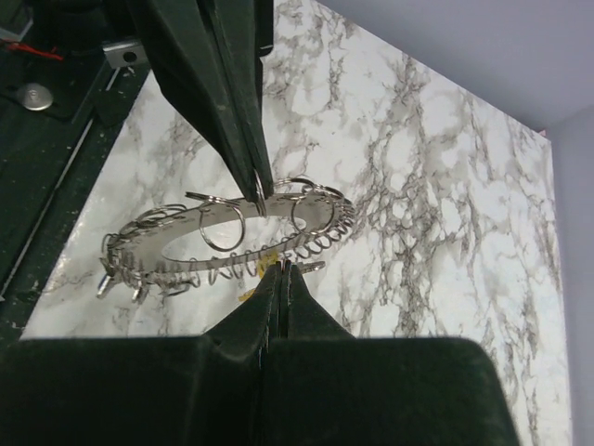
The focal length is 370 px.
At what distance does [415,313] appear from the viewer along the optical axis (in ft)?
1.558

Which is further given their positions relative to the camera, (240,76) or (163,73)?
(163,73)

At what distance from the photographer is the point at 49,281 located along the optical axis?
322 millimetres

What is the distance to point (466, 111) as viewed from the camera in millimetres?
640

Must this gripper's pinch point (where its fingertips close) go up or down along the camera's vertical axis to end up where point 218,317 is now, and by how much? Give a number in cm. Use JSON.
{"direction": "down", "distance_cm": 7.5}

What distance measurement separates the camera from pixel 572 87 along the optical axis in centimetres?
65.8

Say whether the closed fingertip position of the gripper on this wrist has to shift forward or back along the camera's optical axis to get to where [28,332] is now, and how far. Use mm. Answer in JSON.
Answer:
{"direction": "forward", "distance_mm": 157}

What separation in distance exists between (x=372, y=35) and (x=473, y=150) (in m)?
0.257

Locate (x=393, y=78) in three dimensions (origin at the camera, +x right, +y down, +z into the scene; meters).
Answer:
(0.151, -0.236, 0.584)

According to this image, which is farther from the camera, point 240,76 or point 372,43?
point 372,43

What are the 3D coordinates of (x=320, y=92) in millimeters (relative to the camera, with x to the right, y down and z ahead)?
(30, -187, 514)

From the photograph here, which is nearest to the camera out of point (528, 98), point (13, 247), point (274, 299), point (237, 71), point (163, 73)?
point (274, 299)

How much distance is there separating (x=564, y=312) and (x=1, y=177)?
79.0 cm

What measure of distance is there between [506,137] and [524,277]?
260mm

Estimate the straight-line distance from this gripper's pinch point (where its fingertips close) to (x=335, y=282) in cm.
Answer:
29.9

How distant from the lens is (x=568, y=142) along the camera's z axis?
2.307 feet

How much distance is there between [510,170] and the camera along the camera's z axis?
647mm

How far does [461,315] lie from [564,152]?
0.440 metres

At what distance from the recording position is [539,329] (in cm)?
56.4

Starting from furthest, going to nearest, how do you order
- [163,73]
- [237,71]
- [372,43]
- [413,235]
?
[372,43], [413,235], [163,73], [237,71]

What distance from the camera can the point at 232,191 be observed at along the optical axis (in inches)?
16.49

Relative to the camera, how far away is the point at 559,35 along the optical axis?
1.899 ft

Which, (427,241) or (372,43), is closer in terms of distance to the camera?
(427,241)

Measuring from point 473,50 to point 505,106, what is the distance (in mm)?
159

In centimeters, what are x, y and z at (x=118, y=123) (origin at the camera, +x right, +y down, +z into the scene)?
(-19.6, -11.0, 39.1)

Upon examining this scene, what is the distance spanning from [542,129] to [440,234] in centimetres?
43.3

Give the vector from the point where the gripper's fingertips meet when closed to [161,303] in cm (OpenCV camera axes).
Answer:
(-12.9, 5.7, 20.7)
